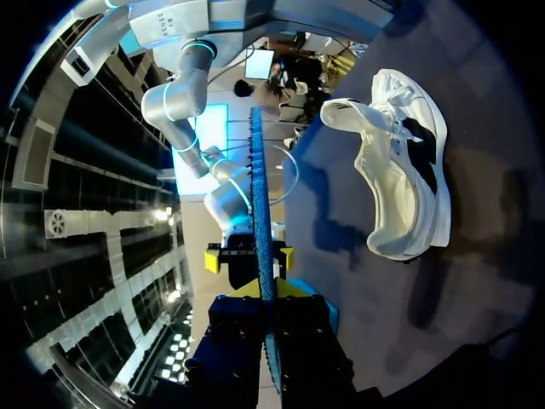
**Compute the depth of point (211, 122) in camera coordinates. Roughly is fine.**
1.6 metres

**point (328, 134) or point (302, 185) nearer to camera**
Point (328, 134)

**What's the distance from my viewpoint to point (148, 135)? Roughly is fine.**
4.8 metres

